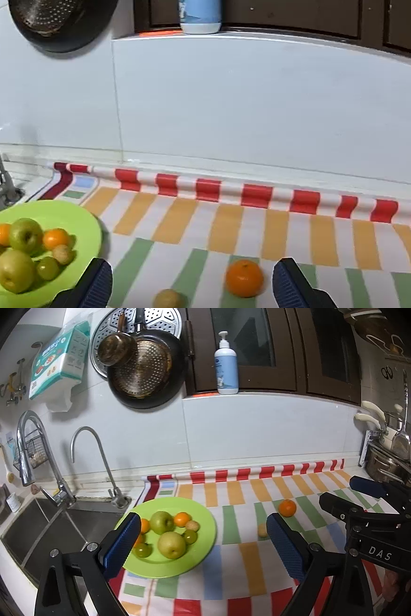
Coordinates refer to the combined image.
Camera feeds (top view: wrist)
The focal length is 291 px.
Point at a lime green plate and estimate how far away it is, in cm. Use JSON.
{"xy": [84, 236], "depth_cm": 35.8}
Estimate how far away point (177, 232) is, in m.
0.386
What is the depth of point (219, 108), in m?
0.401
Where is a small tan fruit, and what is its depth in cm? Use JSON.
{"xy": [169, 302], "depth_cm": 26.3}
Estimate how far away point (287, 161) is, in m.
0.412
